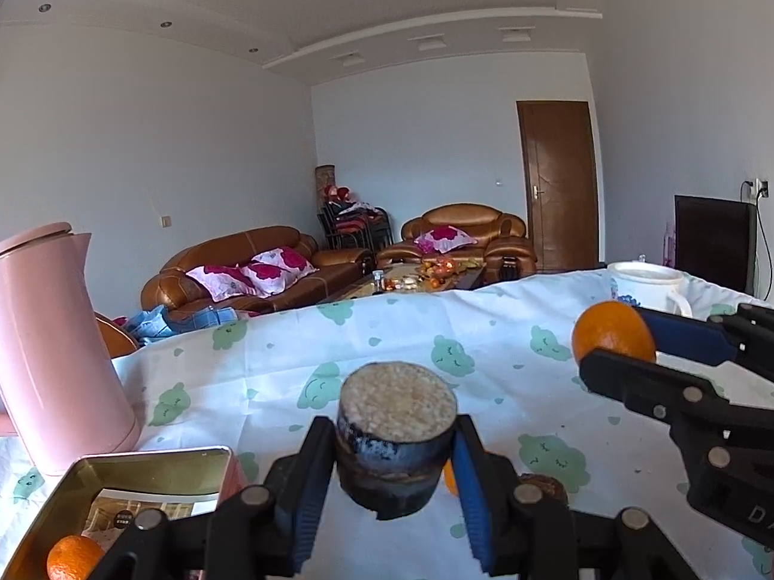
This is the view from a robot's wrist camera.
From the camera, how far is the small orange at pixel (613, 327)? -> 12.5 centimetres
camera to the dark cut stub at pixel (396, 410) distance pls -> 10.5 centimetres
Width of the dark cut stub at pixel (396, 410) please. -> 3.3 centimetres
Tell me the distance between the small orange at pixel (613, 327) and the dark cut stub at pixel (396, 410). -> 9.1 centimetres
